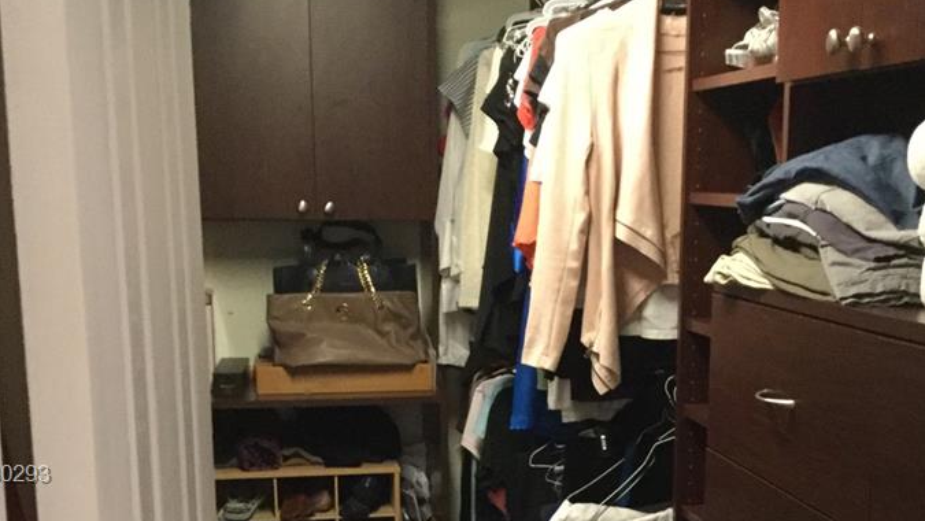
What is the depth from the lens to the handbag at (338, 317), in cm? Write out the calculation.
Edge pixels: (266, 315), (421, 315)
Real span parallel to the image plane ~ 40.1 cm
Apparent span = 421 - 266 = 155 px
Focal length ~ 1470 px
Depth = focal length * real span / apparent span = 1470 * 40.1 / 155 = 380.3 cm
